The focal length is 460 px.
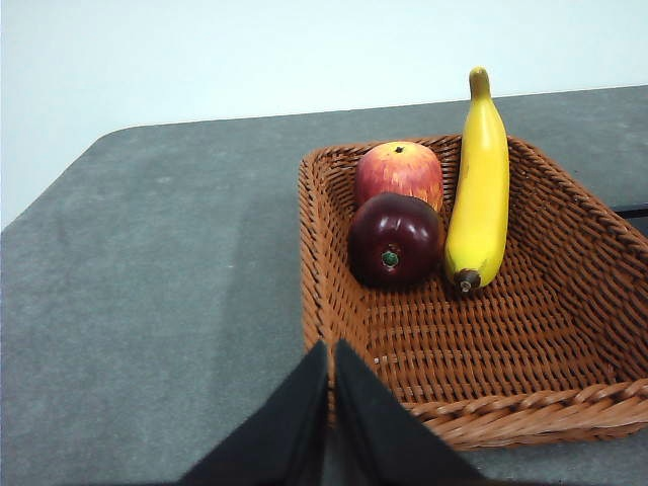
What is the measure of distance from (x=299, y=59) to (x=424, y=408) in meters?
0.591

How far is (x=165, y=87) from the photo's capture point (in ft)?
2.188

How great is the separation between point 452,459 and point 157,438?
8.31 inches

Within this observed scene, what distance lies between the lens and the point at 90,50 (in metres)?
0.632

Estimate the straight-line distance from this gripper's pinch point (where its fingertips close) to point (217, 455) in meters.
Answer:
0.054

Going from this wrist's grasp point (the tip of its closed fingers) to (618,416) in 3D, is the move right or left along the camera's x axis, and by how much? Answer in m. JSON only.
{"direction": "right", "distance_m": 0.110}

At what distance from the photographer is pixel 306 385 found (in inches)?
3.73

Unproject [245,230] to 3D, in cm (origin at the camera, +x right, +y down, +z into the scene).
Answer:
(-7.8, -1.2, 41.5)

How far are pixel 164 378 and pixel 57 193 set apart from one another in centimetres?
33.2

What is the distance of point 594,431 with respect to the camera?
0.216 metres

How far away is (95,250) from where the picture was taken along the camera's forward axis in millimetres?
398

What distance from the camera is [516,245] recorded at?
35.8 centimetres

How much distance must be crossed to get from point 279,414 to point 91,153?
63.3 cm

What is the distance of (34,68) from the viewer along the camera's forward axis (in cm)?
63.6

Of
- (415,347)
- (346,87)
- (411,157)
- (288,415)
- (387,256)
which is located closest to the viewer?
(288,415)

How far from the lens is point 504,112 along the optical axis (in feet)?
2.149

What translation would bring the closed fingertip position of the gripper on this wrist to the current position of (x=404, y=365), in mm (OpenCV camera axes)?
(41, 40, 140)

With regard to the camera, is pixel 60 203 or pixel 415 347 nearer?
pixel 415 347

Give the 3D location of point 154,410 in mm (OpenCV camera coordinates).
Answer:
(-97, 92, 253)

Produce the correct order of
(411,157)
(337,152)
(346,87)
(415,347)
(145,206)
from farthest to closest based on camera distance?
(346,87)
(145,206)
(337,152)
(411,157)
(415,347)

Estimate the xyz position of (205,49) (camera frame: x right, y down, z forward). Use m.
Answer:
(-0.177, -0.272, 0.645)

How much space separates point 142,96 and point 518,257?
1.875 feet

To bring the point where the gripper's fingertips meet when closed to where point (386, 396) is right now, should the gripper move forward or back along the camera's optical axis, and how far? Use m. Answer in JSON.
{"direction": "back", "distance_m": 0.033}

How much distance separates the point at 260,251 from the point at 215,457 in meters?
0.315

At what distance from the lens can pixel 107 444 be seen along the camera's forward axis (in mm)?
237

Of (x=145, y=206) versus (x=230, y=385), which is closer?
(x=230, y=385)

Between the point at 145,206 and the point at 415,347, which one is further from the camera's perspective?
the point at 145,206
